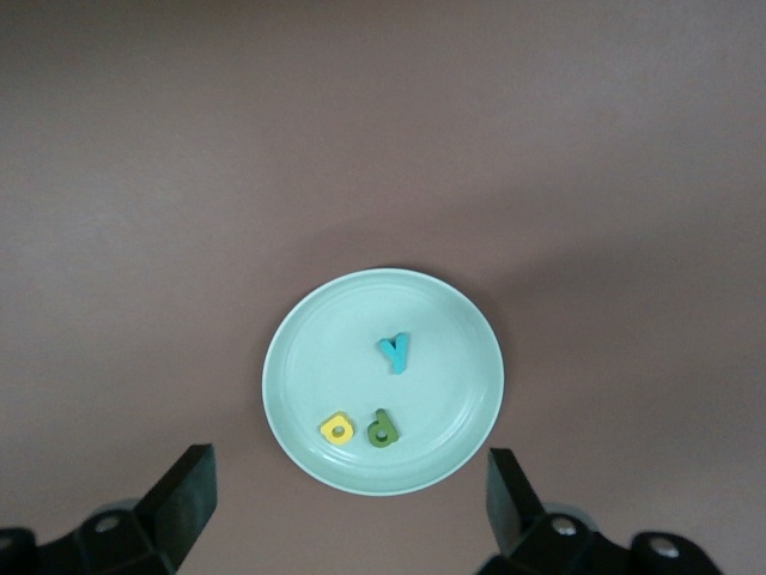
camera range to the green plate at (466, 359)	39.7 centimeters
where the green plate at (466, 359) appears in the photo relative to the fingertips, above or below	above
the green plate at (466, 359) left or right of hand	right
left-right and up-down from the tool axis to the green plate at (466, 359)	right 8.2 centimeters / down 2.8 centimeters
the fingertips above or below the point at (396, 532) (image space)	above
